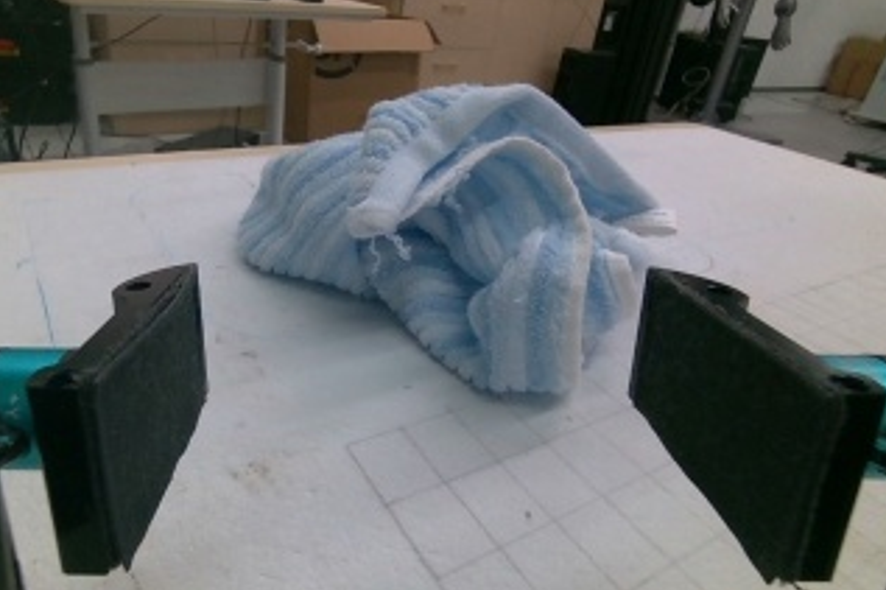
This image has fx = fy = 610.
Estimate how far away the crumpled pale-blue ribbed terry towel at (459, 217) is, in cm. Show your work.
Real size ≈ 9.7 cm
Endpoints: (403, 322), (529, 88)
Size in the image = √((529 − 403)² + (322 − 88)²) = 266 px
Depth = focal length × real size ÷ size in the image = 610 × 9.7 ÷ 266 = 22.2 cm
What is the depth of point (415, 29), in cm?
226.2
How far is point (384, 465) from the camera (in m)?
0.174
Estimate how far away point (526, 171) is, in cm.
20.3
